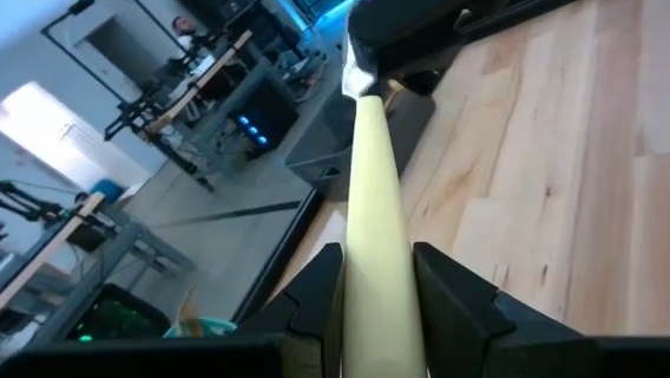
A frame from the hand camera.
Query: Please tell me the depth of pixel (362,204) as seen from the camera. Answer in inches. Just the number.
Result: 4.3
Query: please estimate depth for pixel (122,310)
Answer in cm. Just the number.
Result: 236.9
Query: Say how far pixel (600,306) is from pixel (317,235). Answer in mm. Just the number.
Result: 319
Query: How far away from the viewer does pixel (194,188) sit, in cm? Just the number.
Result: 419.2
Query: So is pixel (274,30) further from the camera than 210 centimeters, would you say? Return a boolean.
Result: True
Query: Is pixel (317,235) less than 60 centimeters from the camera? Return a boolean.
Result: True
